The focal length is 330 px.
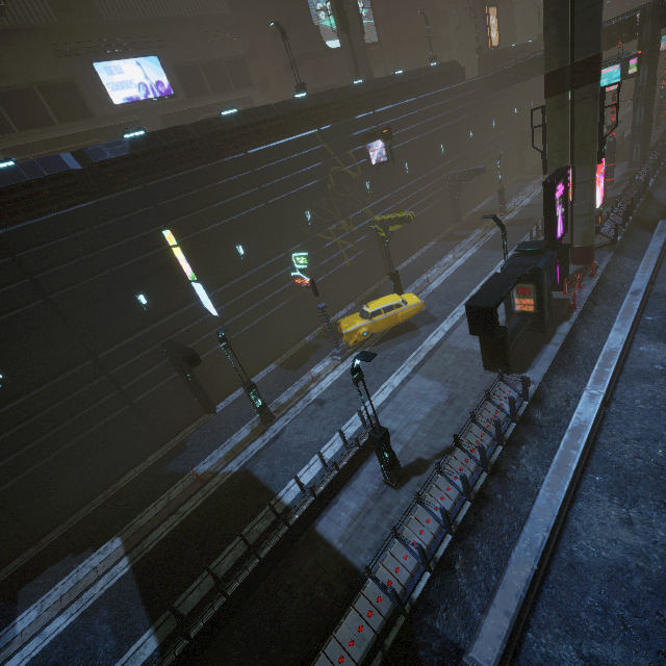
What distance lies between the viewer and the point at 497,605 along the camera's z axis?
27.2 feet

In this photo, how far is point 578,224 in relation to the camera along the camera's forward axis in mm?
18812

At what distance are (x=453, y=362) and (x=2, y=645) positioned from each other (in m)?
20.0

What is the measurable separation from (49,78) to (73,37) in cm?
460

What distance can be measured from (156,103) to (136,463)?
95.5 feet

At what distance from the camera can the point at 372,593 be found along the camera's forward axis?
8508mm

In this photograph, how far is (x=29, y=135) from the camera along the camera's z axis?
23609 millimetres

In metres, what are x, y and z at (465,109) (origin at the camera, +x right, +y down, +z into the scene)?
(13.32, -22.41, 33.44)

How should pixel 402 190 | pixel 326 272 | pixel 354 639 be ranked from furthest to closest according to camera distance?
pixel 402 190, pixel 326 272, pixel 354 639

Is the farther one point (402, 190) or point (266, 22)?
point (266, 22)

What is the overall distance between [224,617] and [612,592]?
406 inches

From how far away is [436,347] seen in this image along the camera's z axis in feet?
57.8

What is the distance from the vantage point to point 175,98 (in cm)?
2941

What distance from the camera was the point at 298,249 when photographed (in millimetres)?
22172

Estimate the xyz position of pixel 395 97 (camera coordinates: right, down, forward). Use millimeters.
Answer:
(5149, -19277, 27234)

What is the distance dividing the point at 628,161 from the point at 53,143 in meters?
51.3

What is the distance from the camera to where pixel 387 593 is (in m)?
8.50

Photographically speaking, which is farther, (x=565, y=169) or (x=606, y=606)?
(x=565, y=169)

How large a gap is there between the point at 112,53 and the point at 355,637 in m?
38.7

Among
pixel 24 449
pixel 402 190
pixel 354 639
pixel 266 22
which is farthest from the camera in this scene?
pixel 266 22

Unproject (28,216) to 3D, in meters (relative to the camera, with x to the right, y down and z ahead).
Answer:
(-12.95, -4.94, 14.16)

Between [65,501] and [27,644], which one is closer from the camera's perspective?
[27,644]

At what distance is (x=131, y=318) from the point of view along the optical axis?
53.7 feet
